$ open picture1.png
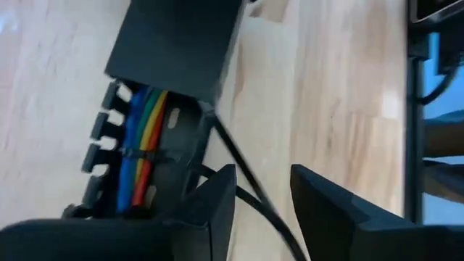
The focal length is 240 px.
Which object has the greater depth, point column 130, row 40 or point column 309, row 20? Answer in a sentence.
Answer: Ranking point column 130, row 40 and point column 309, row 20 by depth, the farther comes out as point column 309, row 20.
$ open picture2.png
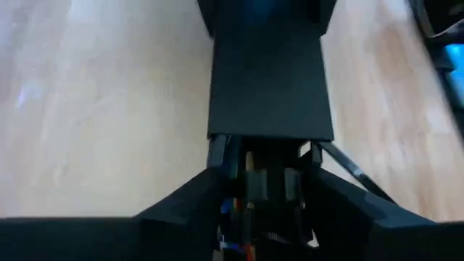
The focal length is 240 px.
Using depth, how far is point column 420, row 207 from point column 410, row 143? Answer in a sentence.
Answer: From point column 420, row 207 to point column 410, row 143 it is 4.1 cm.
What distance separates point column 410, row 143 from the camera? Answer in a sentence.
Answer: Measured from the camera, point column 410, row 143 is 15.8 cm away.
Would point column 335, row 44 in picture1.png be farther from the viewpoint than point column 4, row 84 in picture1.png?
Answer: Yes.
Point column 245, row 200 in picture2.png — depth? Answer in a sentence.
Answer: Along the camera's viewing axis, point column 245, row 200 in picture2.png is 8.4 cm out.
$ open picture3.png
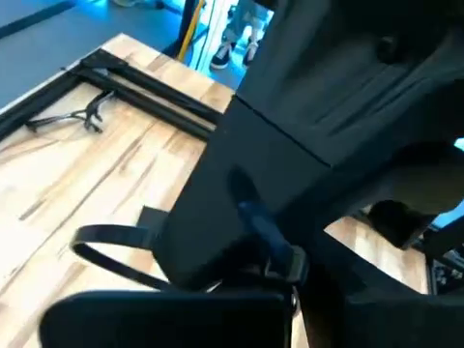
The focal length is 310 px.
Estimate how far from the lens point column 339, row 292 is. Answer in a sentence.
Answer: The distance between the lens and point column 339, row 292 is 5.6 cm.
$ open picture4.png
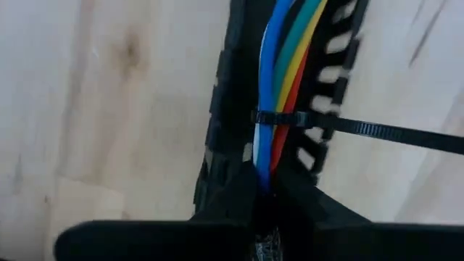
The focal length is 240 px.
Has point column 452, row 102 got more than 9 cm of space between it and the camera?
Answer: Yes.
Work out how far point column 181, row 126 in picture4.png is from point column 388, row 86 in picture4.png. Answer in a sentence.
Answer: In the real scene, point column 181, row 126 in picture4.png and point column 388, row 86 in picture4.png are separated by 12.1 cm, point to point.
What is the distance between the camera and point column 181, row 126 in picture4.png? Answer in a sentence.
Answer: In camera coordinates, point column 181, row 126 in picture4.png has a depth of 12.9 cm.
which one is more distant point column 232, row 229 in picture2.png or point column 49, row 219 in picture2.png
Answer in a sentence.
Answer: Of point column 232, row 229 in picture2.png and point column 49, row 219 in picture2.png, the one farther from the camera is point column 232, row 229 in picture2.png.
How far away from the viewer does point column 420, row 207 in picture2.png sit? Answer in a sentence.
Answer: Relative to the camera, point column 420, row 207 in picture2.png sits at a depth of 14.4 cm.
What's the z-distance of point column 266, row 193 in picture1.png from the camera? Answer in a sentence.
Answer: The camera is separated from point column 266, row 193 in picture1.png by 16.7 cm.
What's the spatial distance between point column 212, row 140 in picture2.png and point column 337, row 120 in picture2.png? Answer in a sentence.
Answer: The segment joining point column 212, row 140 in picture2.png and point column 337, row 120 in picture2.png has a length of 9.8 cm.
